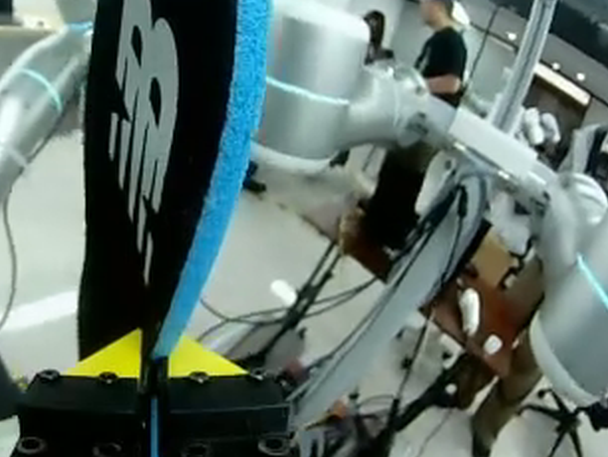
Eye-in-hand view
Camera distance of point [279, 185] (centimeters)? ~321 cm
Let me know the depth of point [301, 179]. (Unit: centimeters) ~347 cm
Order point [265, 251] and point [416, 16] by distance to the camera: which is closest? point [265, 251]
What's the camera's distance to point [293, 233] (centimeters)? ~271 cm
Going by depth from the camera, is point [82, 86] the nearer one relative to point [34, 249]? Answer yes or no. yes
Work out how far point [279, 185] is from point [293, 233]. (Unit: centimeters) ~62 cm
